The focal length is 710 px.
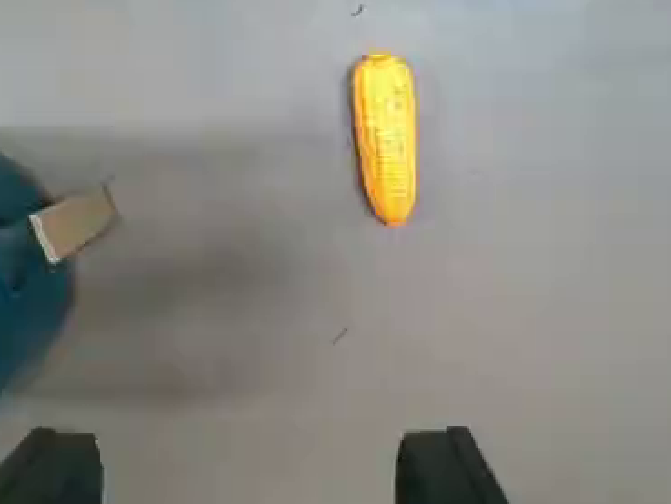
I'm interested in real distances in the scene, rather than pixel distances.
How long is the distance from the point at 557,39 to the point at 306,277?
27.9 cm

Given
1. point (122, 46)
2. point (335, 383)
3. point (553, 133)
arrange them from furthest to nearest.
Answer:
point (335, 383)
point (553, 133)
point (122, 46)

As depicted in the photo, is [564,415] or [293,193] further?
[564,415]

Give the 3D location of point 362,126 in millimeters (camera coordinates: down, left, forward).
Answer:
(-97, -20, 538)

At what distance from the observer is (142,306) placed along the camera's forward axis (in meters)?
0.598

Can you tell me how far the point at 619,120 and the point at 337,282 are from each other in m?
0.265

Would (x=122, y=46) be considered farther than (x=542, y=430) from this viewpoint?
No

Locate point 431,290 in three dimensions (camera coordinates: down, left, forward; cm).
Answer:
(3.2, -8.1, 60.8)

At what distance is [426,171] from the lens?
582 mm

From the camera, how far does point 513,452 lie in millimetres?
649

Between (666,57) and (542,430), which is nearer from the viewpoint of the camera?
(666,57)

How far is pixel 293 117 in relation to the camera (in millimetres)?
565

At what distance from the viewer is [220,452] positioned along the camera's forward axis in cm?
63.5

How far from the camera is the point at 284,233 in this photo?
0.589m

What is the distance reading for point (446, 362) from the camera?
624mm

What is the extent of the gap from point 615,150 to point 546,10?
128 mm

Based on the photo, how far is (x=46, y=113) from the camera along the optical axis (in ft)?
1.814

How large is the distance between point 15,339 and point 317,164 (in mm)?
264

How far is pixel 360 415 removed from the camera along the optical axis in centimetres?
63.3

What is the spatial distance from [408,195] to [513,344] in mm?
174

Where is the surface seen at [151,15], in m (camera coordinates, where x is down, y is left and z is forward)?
(-0.187, 0.145, 0.539)

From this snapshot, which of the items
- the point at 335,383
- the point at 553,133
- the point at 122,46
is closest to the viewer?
the point at 122,46

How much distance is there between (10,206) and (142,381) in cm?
19.9
